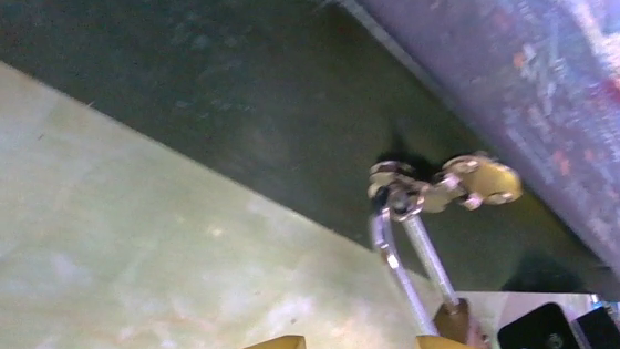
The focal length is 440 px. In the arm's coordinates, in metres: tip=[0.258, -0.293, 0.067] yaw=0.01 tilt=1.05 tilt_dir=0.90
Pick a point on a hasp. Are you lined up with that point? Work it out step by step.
Hasp: pixel (399, 190)
Where the gripper would land if lowered vertically: (226, 319)
Offset right in the picture ≈ 0.004 m
Offset up in the picture ≈ 0.032 m
Picture right, in the arm's axes = (cos(yaw), sin(yaw)) = (cos(0.01), sin(0.01)) = (1.000, 0.010)
Picture up, in the arm's axes = (-sin(yaw), cos(yaw)) = (-0.010, 1.000)
Move = offset right × picture right + offset up × picture up = 0.004 × (1.000, 0.010) + 0.032 × (-0.010, 1.000) = (0.004, 0.032) m
Goal = tip + move = (0.258, -0.293) + (0.004, 0.032) = (0.262, -0.261) m
Distance to move = √(0.004² + 0.032²) = 0.032 m
Lined up (within 0.02 m)? 0.032 ≥ 0.02, so no
